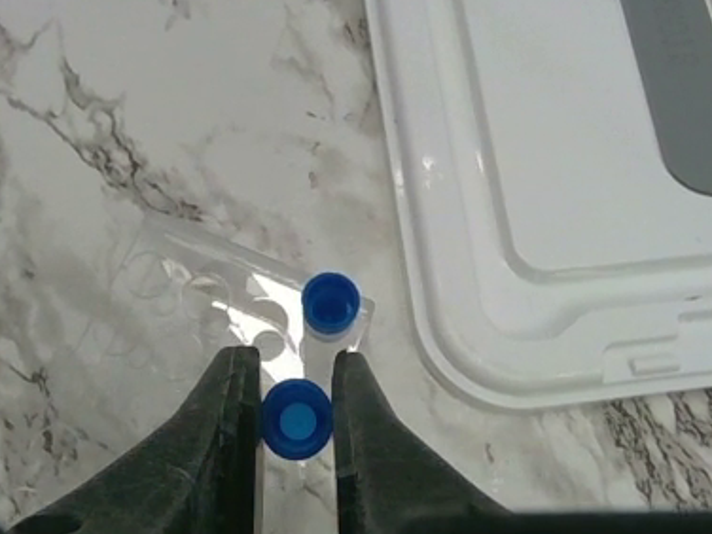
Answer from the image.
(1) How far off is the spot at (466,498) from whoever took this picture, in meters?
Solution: 0.080
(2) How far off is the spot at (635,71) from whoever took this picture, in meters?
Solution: 0.294
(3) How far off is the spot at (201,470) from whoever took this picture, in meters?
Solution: 0.089
